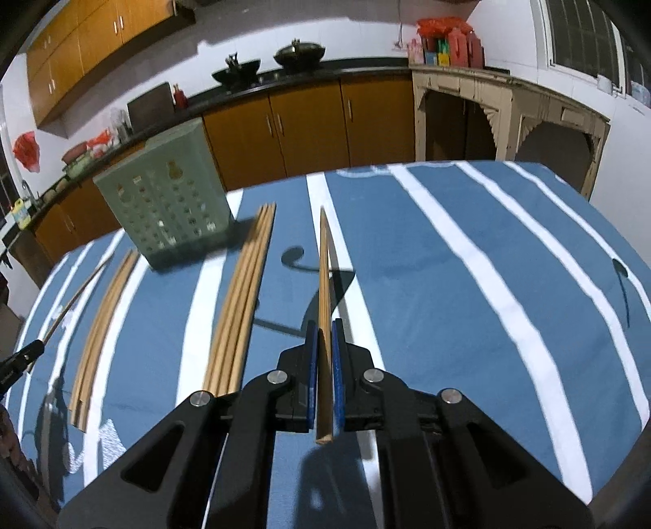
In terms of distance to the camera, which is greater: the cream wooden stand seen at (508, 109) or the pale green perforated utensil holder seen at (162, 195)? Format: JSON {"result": "cream wooden stand"}
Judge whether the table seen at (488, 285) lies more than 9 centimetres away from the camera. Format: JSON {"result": true}
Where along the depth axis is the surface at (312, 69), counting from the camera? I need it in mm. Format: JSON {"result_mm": 1222}
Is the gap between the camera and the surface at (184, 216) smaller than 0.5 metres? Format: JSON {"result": true}
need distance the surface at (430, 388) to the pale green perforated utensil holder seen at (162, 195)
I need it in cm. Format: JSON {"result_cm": 30.0}
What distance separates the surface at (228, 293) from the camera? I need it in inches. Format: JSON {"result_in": 8.8}
